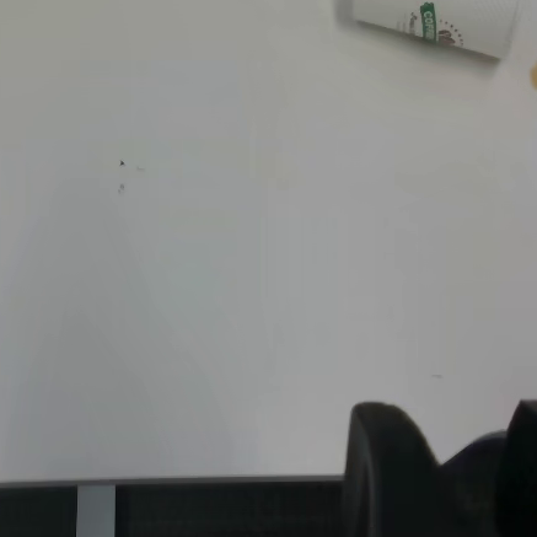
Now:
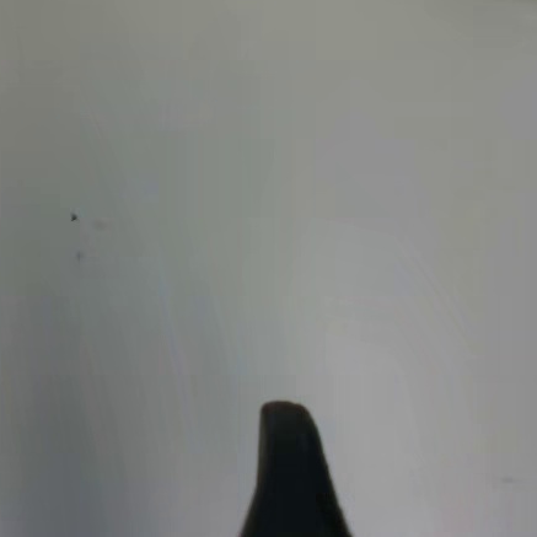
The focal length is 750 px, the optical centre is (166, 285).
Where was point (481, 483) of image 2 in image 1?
[420, 377]
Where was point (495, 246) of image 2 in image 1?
[439, 216]
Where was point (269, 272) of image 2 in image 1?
[269, 213]
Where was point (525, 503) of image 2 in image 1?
[456, 396]
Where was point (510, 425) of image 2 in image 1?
[446, 338]
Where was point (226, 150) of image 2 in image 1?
[247, 135]
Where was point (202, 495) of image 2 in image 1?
[196, 358]
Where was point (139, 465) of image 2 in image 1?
[150, 330]
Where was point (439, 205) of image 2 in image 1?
[398, 186]
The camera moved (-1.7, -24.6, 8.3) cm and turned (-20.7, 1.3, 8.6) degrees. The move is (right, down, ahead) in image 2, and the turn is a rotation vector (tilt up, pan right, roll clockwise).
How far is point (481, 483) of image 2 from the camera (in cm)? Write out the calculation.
Match in image 1: (420, 377)
Lens distortion: small
Corrected for the turn = (420, 377) rotated by (20.7, -1.3, -8.6) degrees = (399, 64)
Shift in y = 64 − 483 = -419 px
Pixels from centre = 64 − 285 = -221 px
Depth = (focal length × move down − pixels from centre × move ahead) / shift = (750 × (-24.6) − (-221) × 8.3) / (-419) = (-18450 − (-1834.3)) / (-419) = -16615.7 / (-419) = 39.7 cm
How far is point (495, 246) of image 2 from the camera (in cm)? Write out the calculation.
Match in image 1: (439, 216)
Lens distortion: small
Corrected for the turn = (439, 216) rotated by (20.7, -1.3, -8.6) degrees = (414, -123)
Shift in y = -123 − 246 = -369 px
Pixels from centre = -123 − 285 = -408 px
Depth = (focal length × move down − pixels from centre × move ahead) / shift = (750 × (-24.6) − (-408) × 8.3) / (-369) = (-18450 − (-3386.4)) / (-369) = -15063.6 / (-369) = 40.8 cm
